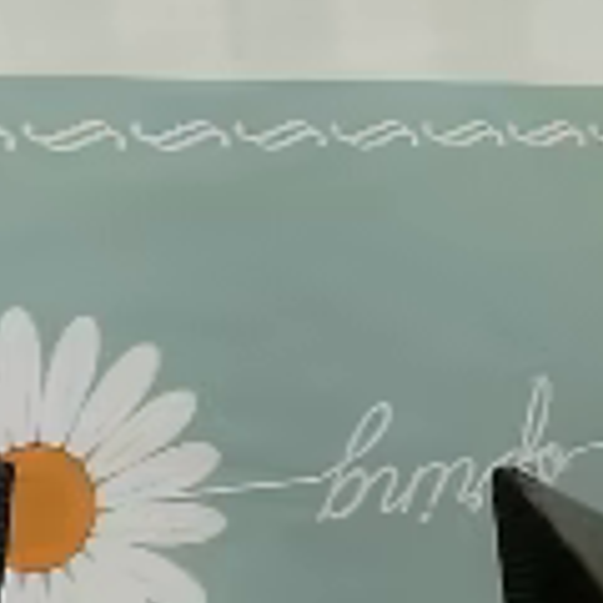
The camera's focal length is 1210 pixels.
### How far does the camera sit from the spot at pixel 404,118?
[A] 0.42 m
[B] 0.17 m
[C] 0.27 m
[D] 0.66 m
A

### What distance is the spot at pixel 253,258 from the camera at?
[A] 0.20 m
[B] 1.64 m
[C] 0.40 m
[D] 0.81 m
C

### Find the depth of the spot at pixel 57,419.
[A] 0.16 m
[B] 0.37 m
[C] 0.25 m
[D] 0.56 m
B

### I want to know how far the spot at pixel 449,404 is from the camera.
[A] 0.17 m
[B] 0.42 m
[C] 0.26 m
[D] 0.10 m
B

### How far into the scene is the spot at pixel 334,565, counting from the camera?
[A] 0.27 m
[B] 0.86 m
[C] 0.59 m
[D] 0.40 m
D

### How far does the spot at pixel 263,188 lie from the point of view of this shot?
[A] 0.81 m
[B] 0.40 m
B

